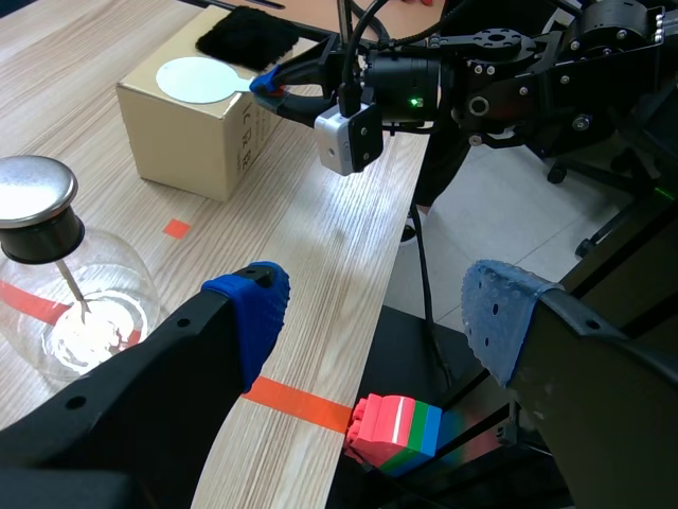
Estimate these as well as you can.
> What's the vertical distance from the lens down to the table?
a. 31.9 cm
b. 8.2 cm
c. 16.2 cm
a.
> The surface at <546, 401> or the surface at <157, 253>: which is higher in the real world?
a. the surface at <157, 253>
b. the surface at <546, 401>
b.
